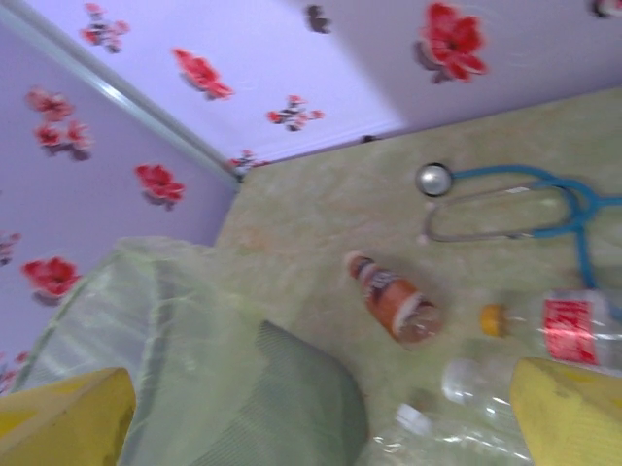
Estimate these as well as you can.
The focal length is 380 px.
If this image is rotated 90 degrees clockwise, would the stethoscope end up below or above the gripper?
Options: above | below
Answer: below
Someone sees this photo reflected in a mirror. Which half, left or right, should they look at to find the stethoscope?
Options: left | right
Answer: left
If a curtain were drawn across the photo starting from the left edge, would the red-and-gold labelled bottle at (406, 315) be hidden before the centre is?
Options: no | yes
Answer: no
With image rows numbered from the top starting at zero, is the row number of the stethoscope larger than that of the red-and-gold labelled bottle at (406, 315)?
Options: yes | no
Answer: no
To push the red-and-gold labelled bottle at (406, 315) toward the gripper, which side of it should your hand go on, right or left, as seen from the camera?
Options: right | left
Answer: right
